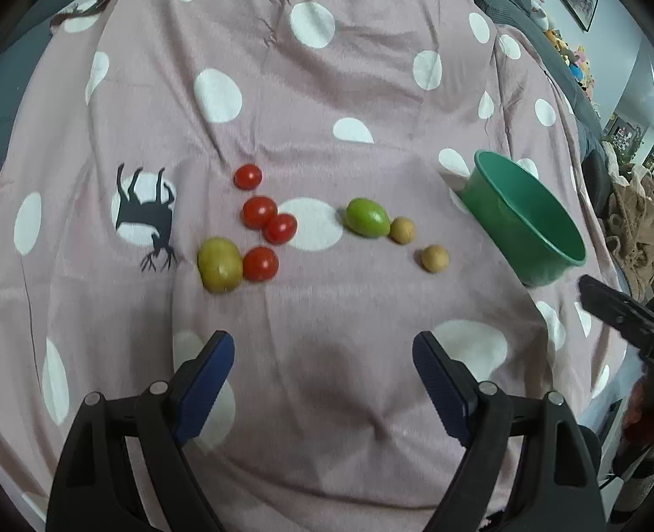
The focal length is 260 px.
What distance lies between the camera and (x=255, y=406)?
130 millimetres

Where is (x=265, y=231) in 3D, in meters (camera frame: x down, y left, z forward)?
(-0.030, 0.053, 0.218)

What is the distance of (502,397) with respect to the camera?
62 mm

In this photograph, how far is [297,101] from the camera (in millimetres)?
297

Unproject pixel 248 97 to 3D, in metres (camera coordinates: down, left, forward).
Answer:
(-0.201, 0.093, 0.255)

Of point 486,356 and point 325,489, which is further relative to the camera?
point 486,356

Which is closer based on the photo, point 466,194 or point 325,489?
point 325,489

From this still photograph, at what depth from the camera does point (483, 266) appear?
22.8 cm

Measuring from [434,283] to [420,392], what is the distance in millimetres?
117

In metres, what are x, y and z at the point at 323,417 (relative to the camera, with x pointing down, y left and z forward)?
(0.082, 0.002, 0.125)

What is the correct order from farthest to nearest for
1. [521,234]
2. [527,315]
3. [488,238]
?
[488,238] > [521,234] > [527,315]

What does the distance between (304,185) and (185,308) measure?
0.630 feet

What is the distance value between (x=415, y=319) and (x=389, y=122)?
316 mm

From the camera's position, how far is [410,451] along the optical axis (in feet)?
0.377

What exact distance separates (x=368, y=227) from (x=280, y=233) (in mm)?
81

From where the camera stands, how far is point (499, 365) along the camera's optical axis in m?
0.151

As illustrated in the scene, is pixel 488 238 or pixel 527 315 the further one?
pixel 488 238

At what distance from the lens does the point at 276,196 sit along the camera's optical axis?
265mm

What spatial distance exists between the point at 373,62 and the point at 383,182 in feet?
0.614

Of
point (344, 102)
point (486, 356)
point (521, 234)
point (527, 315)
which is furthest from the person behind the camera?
point (344, 102)

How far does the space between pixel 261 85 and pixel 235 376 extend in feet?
1.045

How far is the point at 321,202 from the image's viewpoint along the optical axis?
27.1 cm

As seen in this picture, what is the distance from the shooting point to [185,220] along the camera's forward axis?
17.7 centimetres
